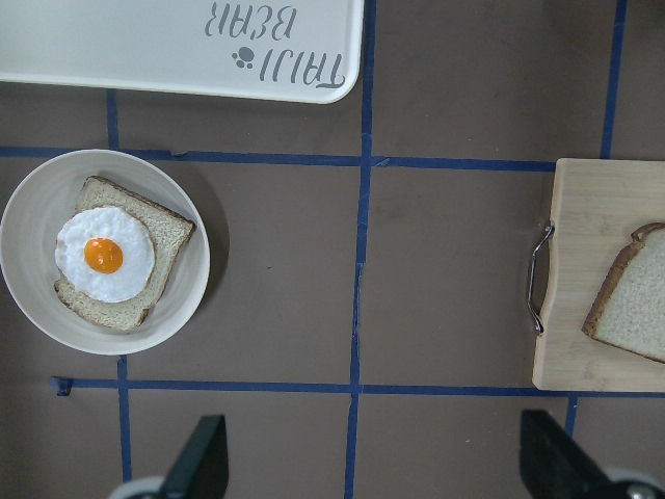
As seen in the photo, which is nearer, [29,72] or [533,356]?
[29,72]

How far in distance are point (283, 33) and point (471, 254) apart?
28.0 centimetres

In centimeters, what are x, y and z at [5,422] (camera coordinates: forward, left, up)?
(51.3, 35.2, -18.5)

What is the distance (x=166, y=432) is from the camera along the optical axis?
51.8 cm

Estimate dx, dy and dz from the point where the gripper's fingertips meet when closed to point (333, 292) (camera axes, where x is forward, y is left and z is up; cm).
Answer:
(33.4, 1.3, 1.4)

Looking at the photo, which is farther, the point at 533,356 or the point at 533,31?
the point at 533,356

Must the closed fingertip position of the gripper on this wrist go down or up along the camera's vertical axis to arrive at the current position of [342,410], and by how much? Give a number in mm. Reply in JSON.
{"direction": "down", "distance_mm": 114}

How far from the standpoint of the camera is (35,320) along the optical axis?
46.6 centimetres

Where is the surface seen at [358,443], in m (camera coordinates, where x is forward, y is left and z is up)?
(0.523, -0.026, -0.210)

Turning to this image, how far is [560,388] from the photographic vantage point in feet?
1.646

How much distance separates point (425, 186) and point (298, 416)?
27.5 centimetres

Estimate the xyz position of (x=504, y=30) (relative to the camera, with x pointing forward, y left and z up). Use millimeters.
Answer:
(454, -160, 206)

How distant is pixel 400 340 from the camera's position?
0.504 m

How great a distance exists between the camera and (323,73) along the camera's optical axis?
0.455 m

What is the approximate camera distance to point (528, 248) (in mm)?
491

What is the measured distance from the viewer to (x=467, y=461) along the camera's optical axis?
1.737 feet

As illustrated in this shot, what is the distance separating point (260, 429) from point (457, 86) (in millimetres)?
405

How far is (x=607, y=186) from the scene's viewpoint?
1.532 ft

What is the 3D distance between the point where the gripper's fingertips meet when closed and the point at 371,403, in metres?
0.372

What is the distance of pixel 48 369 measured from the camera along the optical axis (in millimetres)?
504

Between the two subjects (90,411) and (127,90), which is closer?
(127,90)

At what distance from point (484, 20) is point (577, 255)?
0.243 m

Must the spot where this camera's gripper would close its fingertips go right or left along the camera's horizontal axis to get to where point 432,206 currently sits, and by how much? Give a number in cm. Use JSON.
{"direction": "right", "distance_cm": 8.6}

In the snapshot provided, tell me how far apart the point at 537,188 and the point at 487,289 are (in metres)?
0.112

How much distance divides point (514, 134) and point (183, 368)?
411mm
